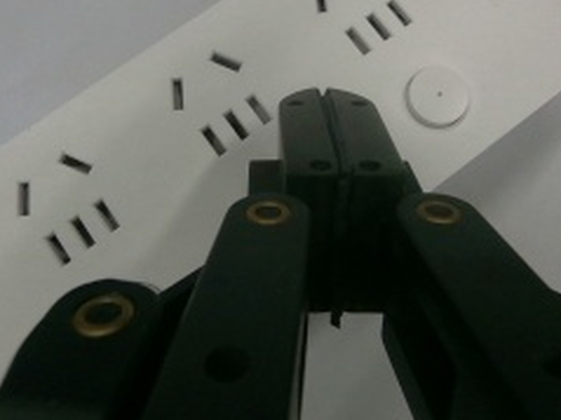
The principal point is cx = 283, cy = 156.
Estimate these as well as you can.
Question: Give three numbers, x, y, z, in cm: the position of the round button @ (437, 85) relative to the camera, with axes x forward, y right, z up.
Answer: (11.8, 3.6, 1.6)

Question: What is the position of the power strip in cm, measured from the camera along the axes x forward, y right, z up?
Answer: (12.4, 3.3, 3.5)

